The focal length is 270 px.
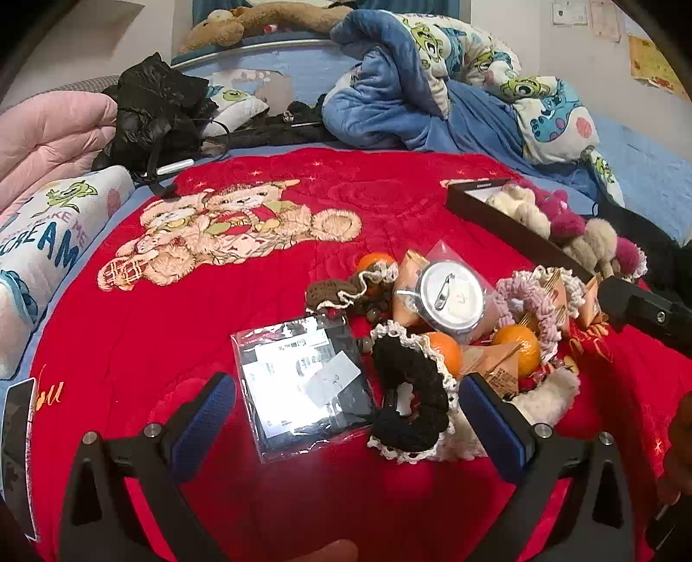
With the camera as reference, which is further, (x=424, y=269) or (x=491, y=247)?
(x=491, y=247)

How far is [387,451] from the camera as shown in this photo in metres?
0.106

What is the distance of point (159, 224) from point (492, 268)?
45.5 cm

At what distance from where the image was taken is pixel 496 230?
303mm

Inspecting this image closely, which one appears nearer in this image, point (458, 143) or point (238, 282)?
point (238, 282)

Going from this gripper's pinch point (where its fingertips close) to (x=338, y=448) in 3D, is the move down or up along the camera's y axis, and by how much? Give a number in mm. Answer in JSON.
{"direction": "down", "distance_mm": 48}

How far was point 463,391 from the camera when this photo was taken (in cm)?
10.1

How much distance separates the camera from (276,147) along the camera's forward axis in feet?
2.456

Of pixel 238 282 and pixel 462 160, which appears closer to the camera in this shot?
pixel 238 282

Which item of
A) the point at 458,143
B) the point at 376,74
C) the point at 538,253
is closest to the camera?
the point at 538,253

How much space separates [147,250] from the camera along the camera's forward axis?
0.850ft

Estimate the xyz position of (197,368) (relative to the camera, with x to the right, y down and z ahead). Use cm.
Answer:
(-10.2, 5.0, 15.6)

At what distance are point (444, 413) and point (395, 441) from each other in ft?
0.084

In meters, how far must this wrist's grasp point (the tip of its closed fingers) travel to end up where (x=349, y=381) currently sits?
0.022

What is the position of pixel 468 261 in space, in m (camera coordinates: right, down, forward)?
(0.133, -0.037, 0.266)

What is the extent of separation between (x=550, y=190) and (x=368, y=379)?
798 millimetres

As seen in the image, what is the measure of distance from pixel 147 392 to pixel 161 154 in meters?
0.796

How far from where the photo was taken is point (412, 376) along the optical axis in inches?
4.68

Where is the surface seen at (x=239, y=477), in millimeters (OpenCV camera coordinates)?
(-57, 98, 108)

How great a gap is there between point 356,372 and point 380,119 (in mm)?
768

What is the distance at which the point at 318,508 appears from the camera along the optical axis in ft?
0.330

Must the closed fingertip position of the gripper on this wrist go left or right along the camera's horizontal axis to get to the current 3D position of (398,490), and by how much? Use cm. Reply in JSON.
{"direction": "right", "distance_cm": 2.7}

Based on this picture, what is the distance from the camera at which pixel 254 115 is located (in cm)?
89.4

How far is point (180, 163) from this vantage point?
24.33 inches

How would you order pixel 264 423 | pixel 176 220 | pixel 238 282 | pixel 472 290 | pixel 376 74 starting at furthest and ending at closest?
pixel 376 74 > pixel 176 220 > pixel 238 282 > pixel 472 290 > pixel 264 423

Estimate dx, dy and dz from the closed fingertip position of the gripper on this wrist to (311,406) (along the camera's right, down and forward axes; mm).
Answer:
(-19, 27, 6)

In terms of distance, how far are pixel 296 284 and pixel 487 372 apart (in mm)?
163
